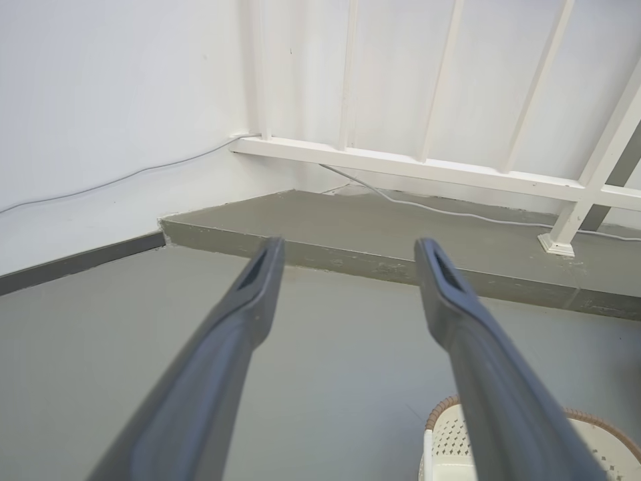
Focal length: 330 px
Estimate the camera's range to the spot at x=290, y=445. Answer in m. Approximately 0.514 meters
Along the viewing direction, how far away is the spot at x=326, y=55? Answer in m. Approximately 0.814 meters
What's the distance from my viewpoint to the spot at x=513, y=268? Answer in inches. Approximately 29.6 inches
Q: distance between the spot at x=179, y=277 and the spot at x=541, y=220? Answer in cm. Approximately 102.3 centimeters
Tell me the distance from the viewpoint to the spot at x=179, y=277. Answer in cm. Approximately 79.3 centimeters
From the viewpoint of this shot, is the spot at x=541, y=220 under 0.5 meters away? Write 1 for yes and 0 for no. 0
